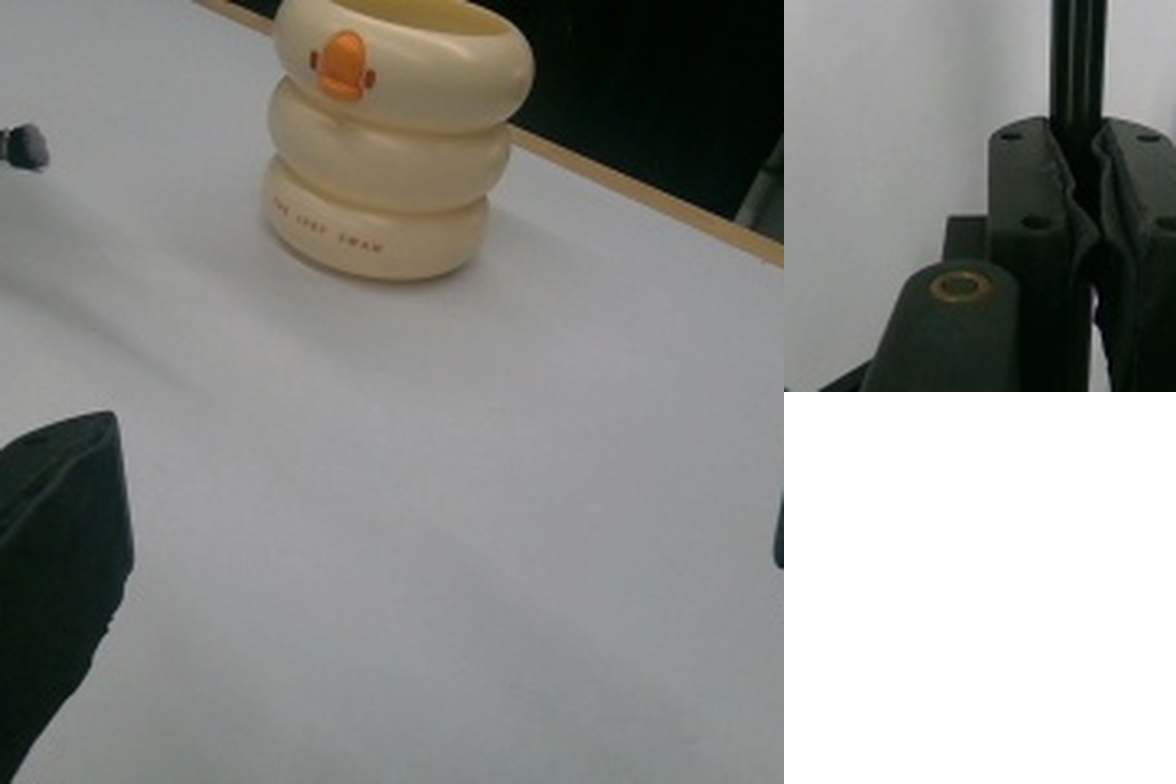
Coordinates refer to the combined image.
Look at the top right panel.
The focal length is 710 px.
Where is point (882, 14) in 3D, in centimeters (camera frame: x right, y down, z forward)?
(-2.0, -3.8, 14.9)

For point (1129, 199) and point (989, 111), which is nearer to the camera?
point (1129, 199)

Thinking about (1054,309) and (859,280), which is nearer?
(1054,309)

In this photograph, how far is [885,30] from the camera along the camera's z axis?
0.488 ft

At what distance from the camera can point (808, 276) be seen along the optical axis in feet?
0.488

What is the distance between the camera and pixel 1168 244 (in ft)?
0.251

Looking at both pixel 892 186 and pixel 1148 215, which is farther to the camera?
pixel 892 186

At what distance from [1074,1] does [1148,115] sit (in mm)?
60

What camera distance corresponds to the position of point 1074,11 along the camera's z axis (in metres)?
0.085

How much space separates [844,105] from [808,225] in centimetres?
2.6

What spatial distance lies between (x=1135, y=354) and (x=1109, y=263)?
1.3cm

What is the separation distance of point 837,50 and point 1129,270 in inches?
3.64

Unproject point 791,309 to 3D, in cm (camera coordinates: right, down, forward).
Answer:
(-3.9, 2.4, 14.9)

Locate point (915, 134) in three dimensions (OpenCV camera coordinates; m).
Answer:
(-0.013, -0.013, 0.146)

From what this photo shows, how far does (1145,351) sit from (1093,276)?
0.053 ft

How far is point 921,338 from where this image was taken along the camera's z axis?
6.8cm

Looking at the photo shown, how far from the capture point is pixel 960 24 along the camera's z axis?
0.480ft

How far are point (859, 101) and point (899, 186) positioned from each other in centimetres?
1.9

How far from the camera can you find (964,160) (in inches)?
5.70

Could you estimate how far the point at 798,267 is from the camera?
14.9 cm

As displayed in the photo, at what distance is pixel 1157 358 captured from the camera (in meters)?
0.079
